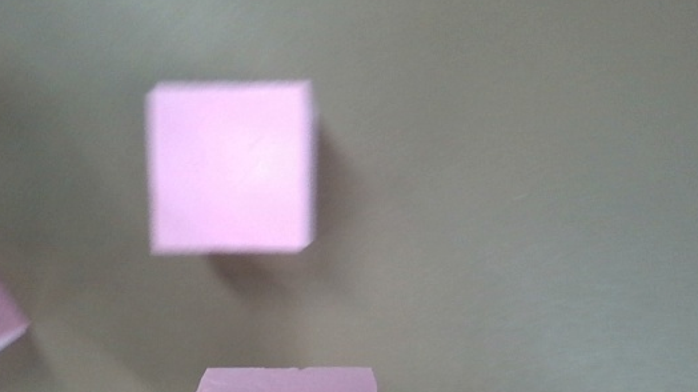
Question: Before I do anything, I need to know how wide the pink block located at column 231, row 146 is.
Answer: 6.3 cm

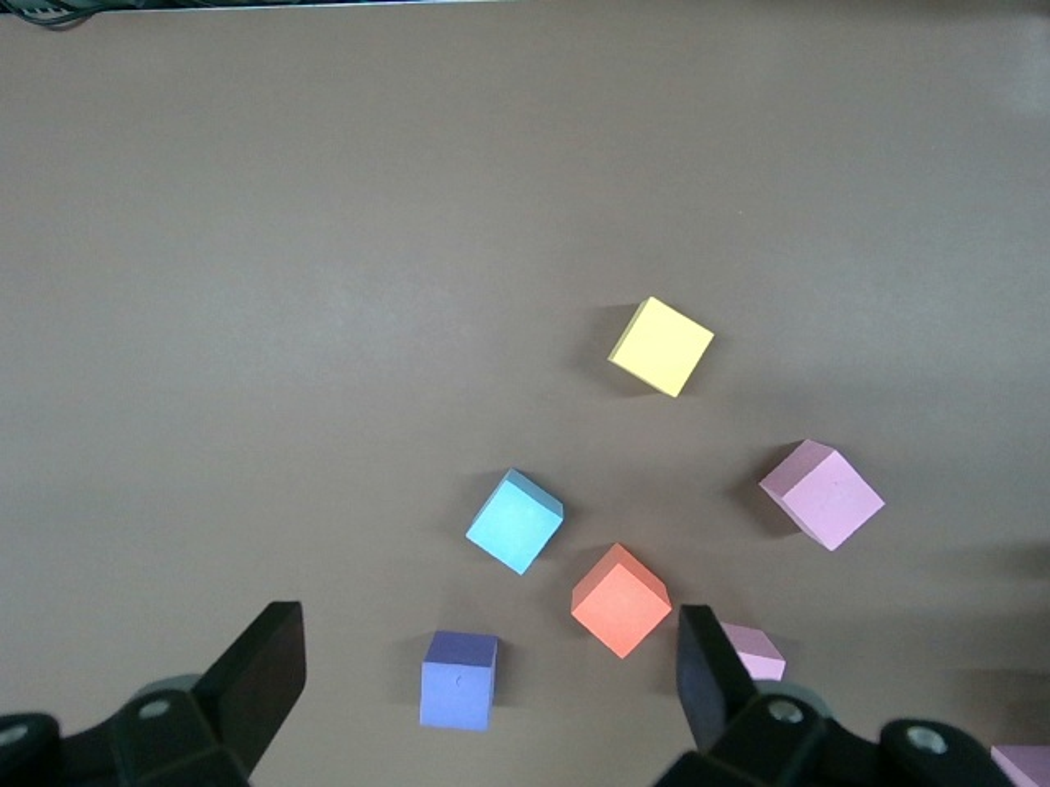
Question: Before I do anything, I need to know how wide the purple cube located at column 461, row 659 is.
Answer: 6.2 cm

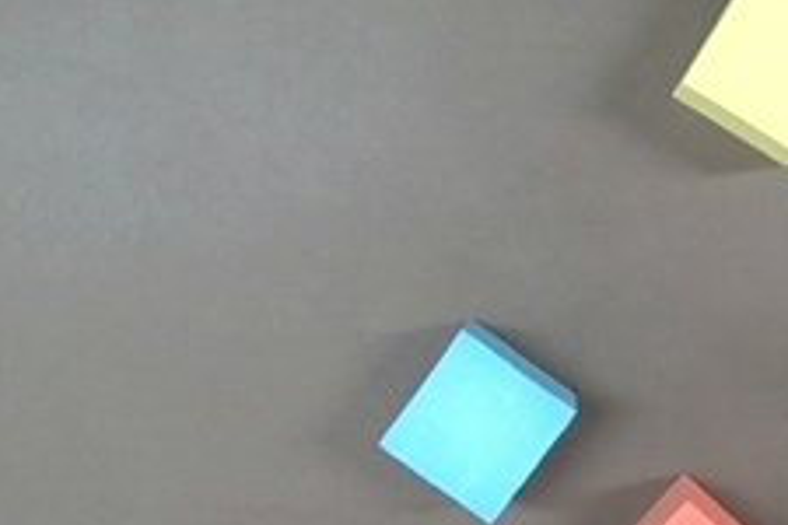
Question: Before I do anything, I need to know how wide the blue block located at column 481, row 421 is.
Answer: 5.9 cm

